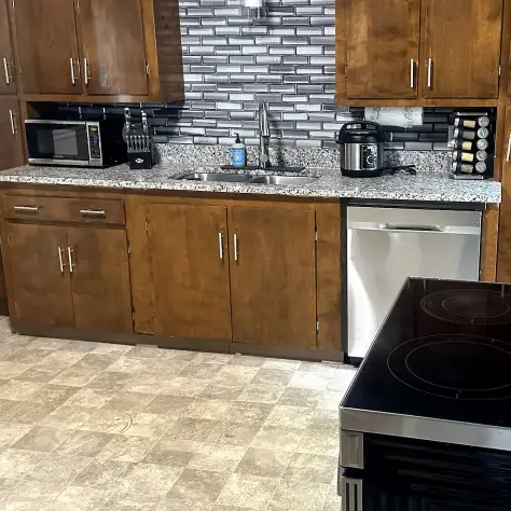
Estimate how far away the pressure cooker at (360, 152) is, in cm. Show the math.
Edges: (360, 120), (360, 177)
True size ≈ 29.5 cm
Apparent size = 177 - 120 = 57 px
Focal length ≈ 720 px
Distance = focal length × true size / apparent size = 720 × 29.5 / 57 = 372.6 cm
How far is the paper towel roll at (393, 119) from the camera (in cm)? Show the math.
Edges: (364, 117), (423, 117)
True size ≈ 31.9 cm
Apparent size = 423 - 364 = 59 px
Distance = focal length × true size / apparent size = 720 × 31.9 / 59 = 389.3 cm
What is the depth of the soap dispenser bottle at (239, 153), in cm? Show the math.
Edges: (236, 133), (240, 168)
True size ≈ 19.9 cm
Apparent size = √((240 - 236)² + (168 - 133)²) = 35 px
Distance = focal length × true size / apparent size = 720 × 19.9 / 35 = 409.4 cm
